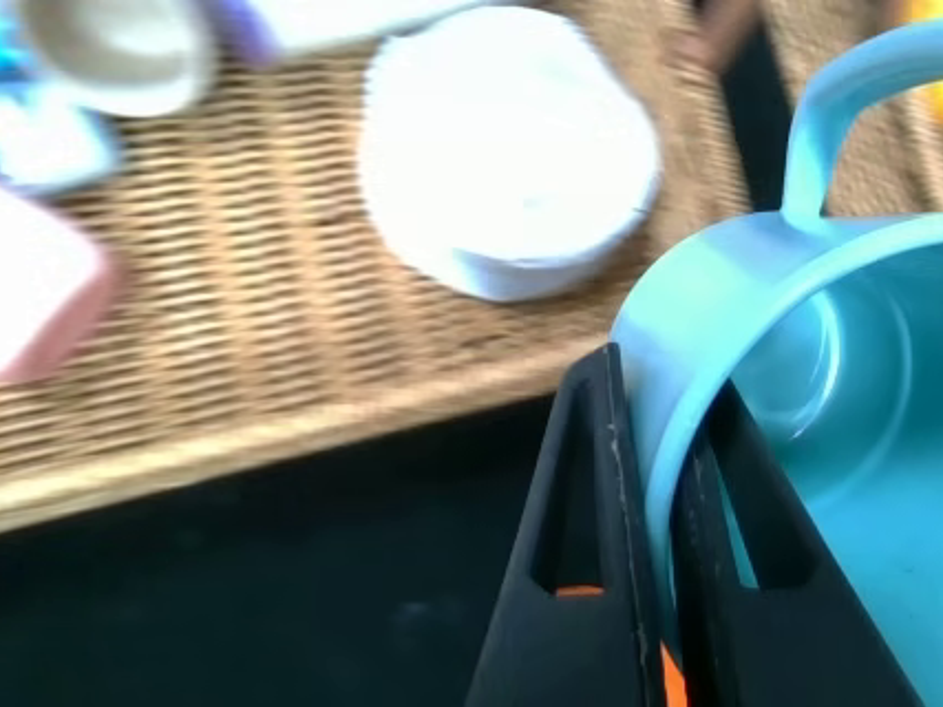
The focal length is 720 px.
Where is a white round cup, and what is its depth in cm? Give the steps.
Position in the image: (513, 144)
Edge pixels: (367, 205), (641, 104)
Apparent span = sqrt((641 - 367)**2 + (205 - 104)**2) = 292 px
Actual span ~ 10.9 cm
Depth = focal length * actual span / apparent span = 720 * 10.9 / 292 = 26.9 cm
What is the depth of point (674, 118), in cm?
25.9
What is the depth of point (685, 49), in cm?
25.1
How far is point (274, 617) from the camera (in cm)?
25.2
